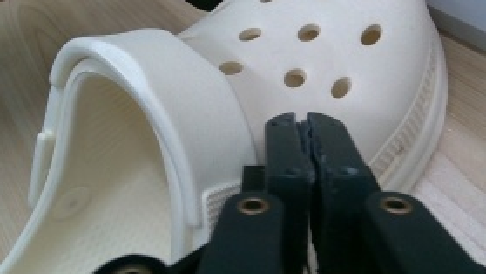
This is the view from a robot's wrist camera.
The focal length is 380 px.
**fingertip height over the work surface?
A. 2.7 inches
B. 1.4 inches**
A.

